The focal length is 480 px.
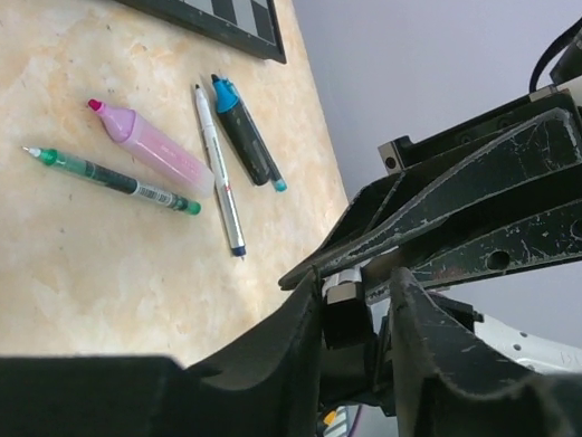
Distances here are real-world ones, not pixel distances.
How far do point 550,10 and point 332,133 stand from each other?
0.322 metres

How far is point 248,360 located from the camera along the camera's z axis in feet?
0.270

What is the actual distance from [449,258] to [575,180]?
55 mm

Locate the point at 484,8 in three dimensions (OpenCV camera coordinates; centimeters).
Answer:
(24.2, -26.4, 57.5)

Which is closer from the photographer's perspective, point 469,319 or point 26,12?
point 26,12

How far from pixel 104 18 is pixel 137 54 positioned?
29mm

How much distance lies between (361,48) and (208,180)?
39.0 cm

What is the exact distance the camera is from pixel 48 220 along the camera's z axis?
0.249 m

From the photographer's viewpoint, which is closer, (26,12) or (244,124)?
(26,12)

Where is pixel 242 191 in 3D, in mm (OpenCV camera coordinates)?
(-38, -22, 412)

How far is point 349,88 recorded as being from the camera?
2.185 ft

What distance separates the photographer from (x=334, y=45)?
2.147ft

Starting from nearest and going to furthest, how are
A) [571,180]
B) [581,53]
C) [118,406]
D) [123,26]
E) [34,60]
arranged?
1. [118,406]
2. [571,180]
3. [581,53]
4. [34,60]
5. [123,26]

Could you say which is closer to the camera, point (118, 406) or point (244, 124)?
point (118, 406)

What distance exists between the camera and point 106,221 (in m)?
0.280

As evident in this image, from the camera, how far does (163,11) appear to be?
1.078 ft

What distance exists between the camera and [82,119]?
27.7 centimetres

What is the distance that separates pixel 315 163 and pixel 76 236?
0.347 meters

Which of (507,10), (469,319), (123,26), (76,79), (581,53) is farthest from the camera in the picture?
(507,10)

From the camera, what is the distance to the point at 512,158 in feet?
0.561

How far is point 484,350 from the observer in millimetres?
83

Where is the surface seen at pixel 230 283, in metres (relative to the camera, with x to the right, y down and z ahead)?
(-0.044, 0.049, 0.372)

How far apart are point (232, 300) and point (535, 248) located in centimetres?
24.4
